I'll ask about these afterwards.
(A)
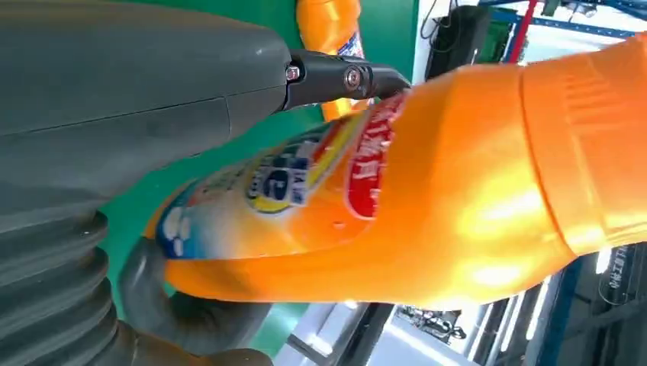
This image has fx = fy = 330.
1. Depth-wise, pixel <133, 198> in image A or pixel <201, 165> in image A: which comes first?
pixel <133, 198> in image A
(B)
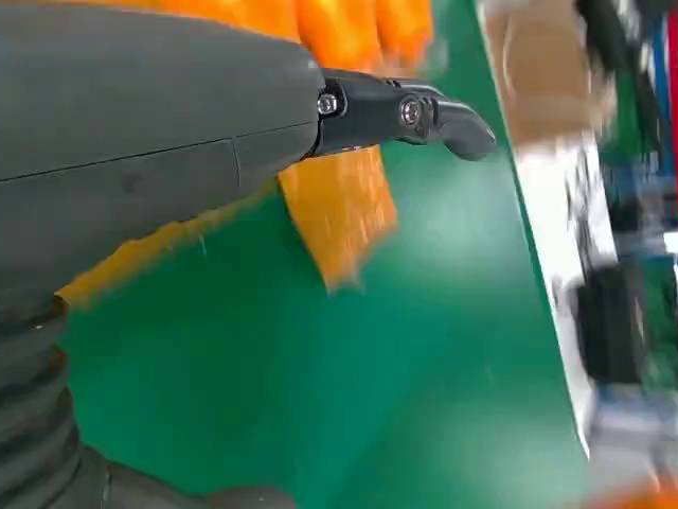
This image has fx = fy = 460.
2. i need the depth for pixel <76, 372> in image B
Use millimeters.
263
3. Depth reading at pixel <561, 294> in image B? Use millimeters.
851
